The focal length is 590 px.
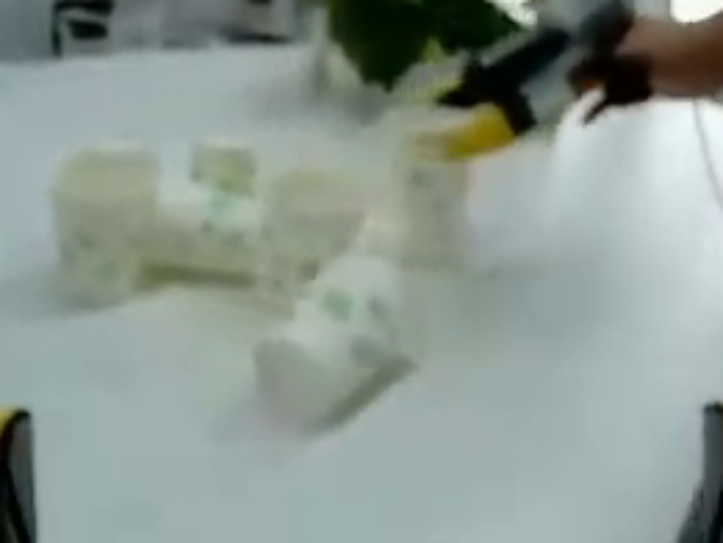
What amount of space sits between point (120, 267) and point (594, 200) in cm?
54.3

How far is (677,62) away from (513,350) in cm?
23.4

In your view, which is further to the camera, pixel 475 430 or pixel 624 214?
pixel 624 214

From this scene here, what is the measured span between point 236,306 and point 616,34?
1.086ft

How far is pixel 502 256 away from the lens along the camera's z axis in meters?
0.518

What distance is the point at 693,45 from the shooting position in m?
0.350

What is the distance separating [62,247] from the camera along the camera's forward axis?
1.152 ft

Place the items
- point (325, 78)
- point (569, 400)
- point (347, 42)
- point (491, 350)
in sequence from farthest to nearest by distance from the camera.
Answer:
point (325, 78) → point (347, 42) → point (491, 350) → point (569, 400)

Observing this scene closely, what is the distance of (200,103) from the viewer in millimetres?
832

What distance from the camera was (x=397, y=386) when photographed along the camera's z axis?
35.0cm

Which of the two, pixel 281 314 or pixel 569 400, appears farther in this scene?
pixel 281 314

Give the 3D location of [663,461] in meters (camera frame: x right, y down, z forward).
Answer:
(0.175, 0.119, 0.304)

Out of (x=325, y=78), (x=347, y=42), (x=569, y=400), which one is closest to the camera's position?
(x=569, y=400)

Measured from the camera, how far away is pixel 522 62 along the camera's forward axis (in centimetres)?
42.2

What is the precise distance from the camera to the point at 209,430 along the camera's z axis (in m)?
0.296

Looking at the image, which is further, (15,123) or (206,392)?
(15,123)

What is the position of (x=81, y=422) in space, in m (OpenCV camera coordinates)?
(-0.145, 0.085, 0.280)

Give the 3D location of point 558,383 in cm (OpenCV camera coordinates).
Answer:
(12.6, 7.6, 36.5)

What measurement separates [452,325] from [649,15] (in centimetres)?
27.3

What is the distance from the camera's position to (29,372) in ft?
0.987

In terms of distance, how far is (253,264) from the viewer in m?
0.412

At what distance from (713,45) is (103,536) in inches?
18.45

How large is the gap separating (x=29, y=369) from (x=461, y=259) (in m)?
0.349
